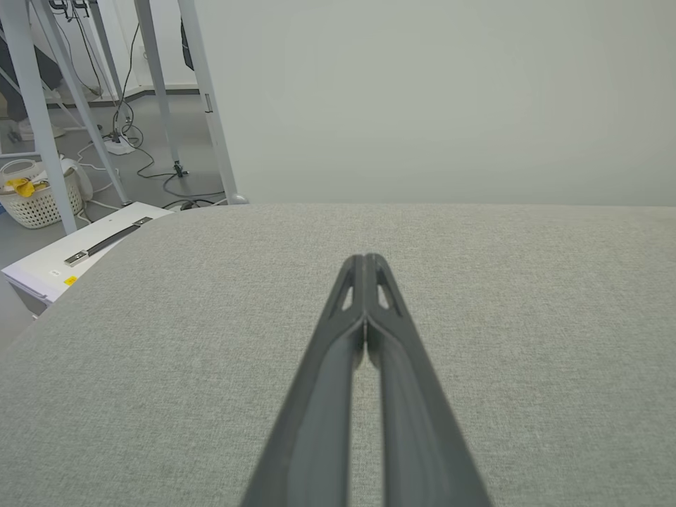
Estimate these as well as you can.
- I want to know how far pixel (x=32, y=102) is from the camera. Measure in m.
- 0.653 meters.
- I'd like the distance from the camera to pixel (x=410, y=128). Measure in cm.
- 52.7 centimeters.
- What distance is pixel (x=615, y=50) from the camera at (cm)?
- 44.9 centimeters.
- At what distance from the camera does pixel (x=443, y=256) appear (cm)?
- 33.7 centimeters.
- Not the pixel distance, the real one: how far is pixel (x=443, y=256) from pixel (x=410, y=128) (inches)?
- 10.9 inches.
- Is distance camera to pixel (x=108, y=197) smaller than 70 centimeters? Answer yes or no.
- No.
